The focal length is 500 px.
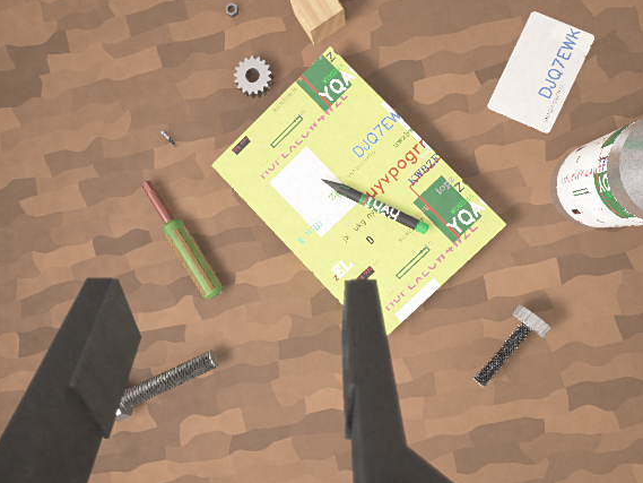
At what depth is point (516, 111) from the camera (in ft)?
1.33

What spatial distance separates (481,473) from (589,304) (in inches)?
6.40

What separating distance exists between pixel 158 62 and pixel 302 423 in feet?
1.10

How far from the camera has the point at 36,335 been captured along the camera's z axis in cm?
44.7

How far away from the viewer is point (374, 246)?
1.295ft

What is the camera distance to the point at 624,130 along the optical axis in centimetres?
30.3

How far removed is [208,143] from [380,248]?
0.17 m

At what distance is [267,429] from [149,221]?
207 millimetres

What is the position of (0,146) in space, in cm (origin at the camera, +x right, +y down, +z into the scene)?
(-29.2, -8.6, 45.1)

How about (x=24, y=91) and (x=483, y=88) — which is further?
(x=24, y=91)

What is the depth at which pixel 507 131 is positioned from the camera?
0.41 meters

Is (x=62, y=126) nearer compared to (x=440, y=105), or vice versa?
(x=440, y=105)

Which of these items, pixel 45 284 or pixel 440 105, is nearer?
pixel 440 105

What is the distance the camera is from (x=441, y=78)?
1.350ft

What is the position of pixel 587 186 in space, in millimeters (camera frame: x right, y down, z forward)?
(179, -37, 335)

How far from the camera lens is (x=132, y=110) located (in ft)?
1.44

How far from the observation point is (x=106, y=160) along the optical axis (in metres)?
0.44

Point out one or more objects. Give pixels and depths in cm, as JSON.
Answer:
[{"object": "bottle", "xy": [625, 175], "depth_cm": 28.7}, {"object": "pen", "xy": [379, 206], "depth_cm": 38.5}, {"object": "book", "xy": [370, 162], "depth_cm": 39.5}, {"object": "screwdriver", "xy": [185, 247], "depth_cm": 41.3}, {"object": "gear", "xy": [251, 69], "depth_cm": 41.8}, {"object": "bolt", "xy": [512, 342], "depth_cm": 38.8}]
